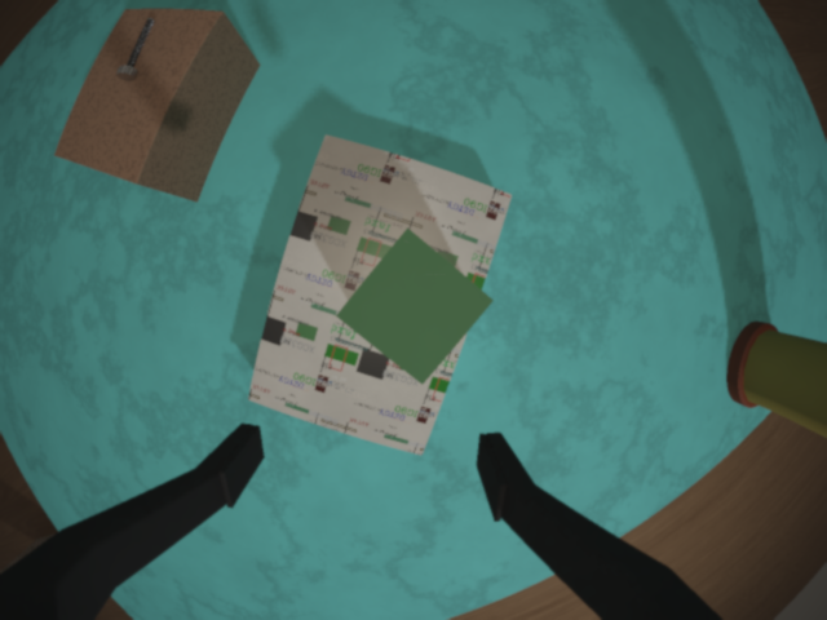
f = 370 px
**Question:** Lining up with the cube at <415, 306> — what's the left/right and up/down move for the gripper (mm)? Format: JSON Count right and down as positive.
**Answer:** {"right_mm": 16, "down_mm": -32}

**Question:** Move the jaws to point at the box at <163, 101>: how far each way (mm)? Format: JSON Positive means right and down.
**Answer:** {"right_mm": -130, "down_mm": -153}

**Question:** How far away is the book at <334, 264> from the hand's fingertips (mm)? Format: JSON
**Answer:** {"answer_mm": 140}

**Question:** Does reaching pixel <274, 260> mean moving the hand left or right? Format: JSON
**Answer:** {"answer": "left"}

